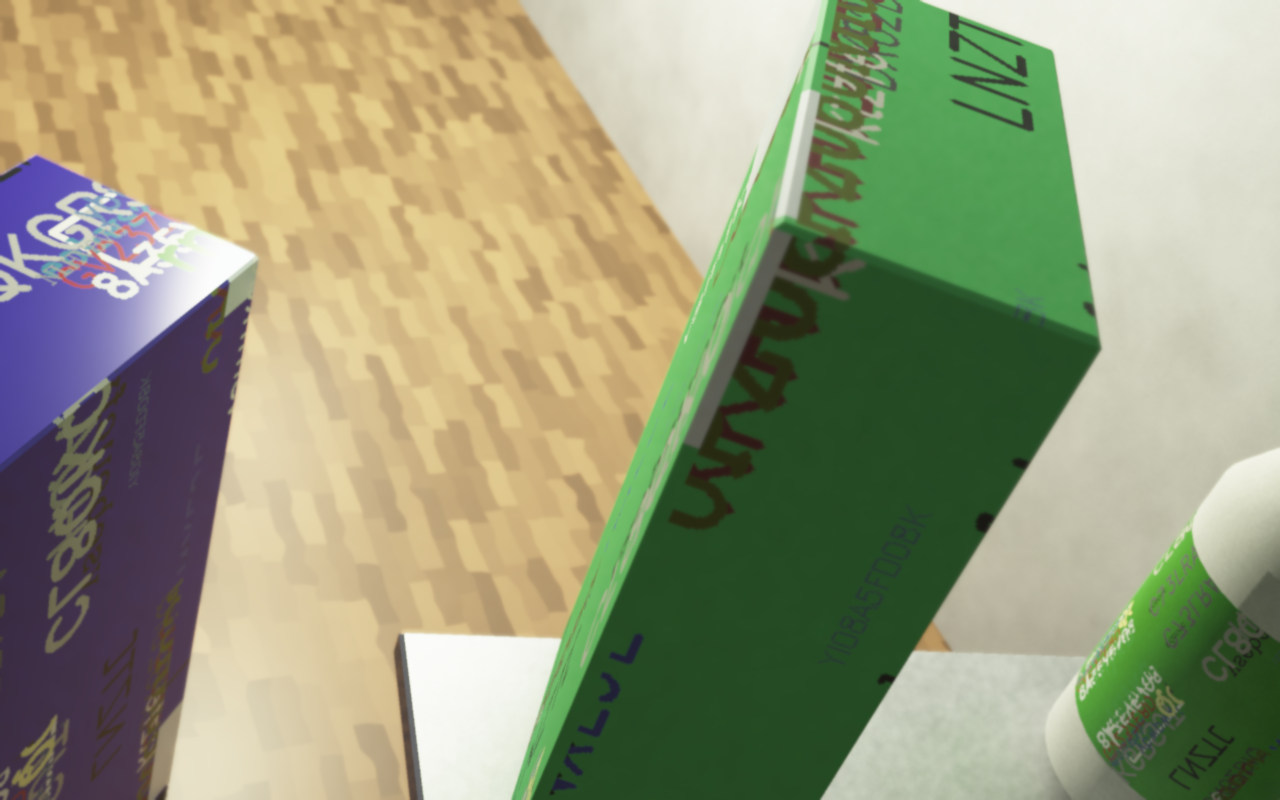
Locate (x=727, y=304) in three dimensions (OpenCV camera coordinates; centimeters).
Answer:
(1.1, -1.2, 18.1)

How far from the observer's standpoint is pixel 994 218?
6.74 inches

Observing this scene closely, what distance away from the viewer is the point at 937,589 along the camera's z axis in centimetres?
17.9

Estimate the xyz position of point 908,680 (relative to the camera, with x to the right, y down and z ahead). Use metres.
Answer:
(0.064, 0.066, 0.340)

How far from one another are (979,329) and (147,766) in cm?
33.7

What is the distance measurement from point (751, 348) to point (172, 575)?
0.248m

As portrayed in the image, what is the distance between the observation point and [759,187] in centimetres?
20.0

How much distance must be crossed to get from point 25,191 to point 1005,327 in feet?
0.802

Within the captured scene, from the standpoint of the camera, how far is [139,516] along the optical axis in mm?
328

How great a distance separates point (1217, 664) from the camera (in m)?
0.291

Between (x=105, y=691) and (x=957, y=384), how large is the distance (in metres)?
0.269

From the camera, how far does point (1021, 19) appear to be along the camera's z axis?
22.06 inches

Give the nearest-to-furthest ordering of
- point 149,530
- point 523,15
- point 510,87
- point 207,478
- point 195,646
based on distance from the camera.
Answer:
point 149,530
point 207,478
point 195,646
point 510,87
point 523,15

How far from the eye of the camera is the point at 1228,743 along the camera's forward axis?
11.65 inches

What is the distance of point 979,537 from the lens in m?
0.173

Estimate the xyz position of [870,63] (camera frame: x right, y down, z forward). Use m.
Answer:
(0.032, -0.046, 0.197)

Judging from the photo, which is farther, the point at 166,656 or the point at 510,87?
the point at 510,87

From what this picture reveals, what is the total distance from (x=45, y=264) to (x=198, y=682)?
0.710 feet

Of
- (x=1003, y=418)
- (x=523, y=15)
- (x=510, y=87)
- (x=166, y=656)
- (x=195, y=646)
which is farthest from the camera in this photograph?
(x=523, y=15)

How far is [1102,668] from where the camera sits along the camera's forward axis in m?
0.321

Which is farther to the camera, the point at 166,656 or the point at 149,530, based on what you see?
the point at 166,656

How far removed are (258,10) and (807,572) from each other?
76.7 cm
